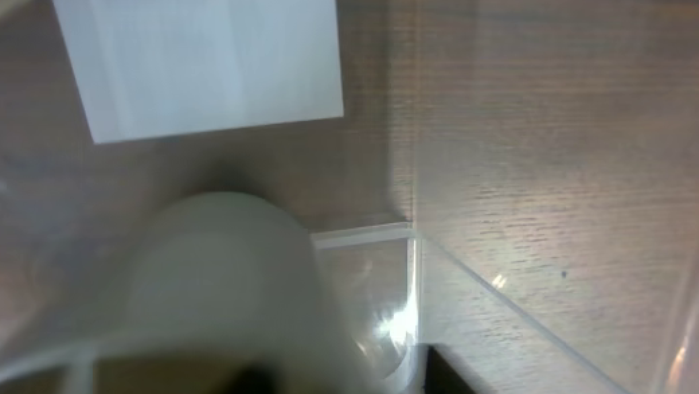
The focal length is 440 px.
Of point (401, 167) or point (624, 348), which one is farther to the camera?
point (624, 348)

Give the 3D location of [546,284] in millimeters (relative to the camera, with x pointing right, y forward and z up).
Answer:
(84, 183, -37)

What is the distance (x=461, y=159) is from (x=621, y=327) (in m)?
0.124

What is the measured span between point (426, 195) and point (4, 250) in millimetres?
139

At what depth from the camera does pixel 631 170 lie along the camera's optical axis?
0.172 meters

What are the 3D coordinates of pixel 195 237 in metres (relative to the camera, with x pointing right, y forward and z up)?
(-0.052, 0.146, -0.014)

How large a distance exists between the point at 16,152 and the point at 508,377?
8.18 inches

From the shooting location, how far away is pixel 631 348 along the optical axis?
0.207 m

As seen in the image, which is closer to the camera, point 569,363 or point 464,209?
point 464,209

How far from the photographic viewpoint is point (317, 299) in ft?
0.532

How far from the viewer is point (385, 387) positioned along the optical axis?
0.603 feet

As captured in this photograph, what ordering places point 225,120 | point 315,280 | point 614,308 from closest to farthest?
1. point 225,120
2. point 315,280
3. point 614,308

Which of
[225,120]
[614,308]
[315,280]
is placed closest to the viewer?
[225,120]

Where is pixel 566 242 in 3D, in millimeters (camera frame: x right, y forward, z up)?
(89, 178, -19)

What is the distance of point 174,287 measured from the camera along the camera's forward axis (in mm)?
150

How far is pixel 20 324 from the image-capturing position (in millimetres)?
144

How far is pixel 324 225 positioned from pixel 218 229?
0.036 metres

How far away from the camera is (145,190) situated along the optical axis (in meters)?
0.137

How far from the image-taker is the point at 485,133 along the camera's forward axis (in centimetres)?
15.5

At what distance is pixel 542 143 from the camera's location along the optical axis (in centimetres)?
16.1

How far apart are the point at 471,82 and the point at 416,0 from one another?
3.2cm

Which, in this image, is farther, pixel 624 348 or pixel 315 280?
pixel 624 348
